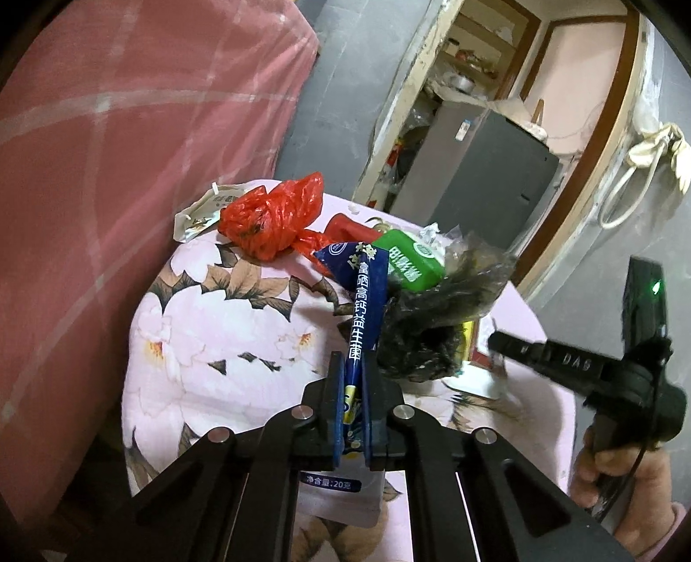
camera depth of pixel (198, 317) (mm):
151
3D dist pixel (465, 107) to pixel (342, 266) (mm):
1213
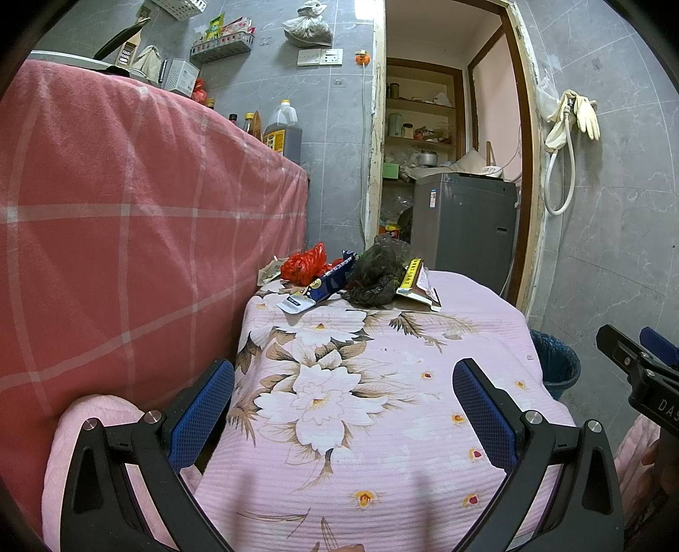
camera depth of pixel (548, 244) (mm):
829
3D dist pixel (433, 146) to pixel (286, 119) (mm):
1706
